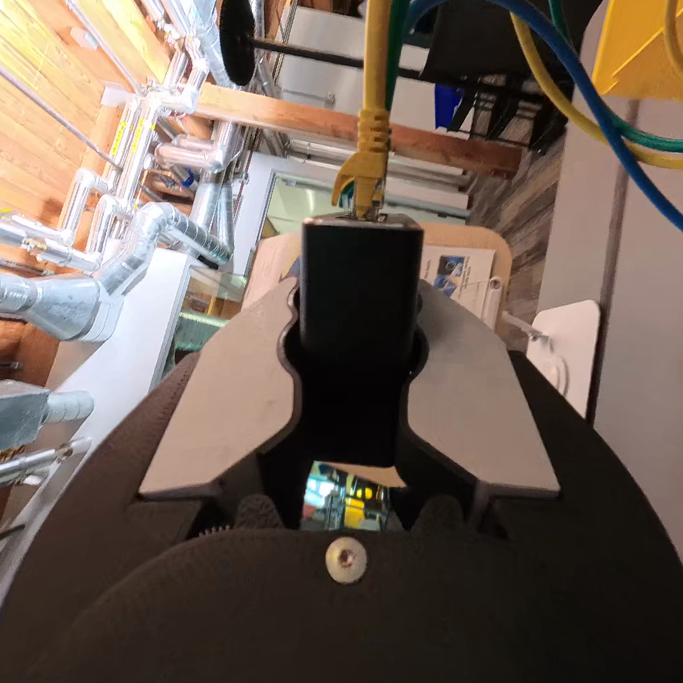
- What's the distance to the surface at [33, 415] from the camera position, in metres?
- Looks like 2.280 metres.
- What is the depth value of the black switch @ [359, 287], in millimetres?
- 82 millimetres, roughly.
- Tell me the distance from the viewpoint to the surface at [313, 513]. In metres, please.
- 5.142 metres or so.
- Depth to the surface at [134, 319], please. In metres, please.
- Somewhere near 2.824 metres.
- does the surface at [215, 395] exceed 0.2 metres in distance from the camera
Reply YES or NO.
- NO
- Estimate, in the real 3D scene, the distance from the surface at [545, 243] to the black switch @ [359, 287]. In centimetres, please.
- Around 244.7 centimetres, point to point.
